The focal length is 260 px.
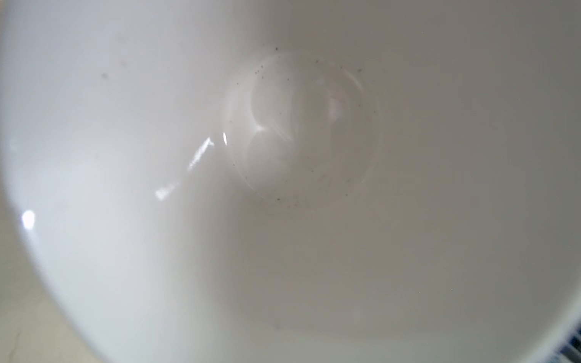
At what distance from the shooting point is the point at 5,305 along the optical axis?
174mm

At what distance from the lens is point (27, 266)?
0.613 ft

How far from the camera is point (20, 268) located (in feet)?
0.606

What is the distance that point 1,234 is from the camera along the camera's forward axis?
0.184 meters

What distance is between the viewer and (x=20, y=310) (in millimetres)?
178
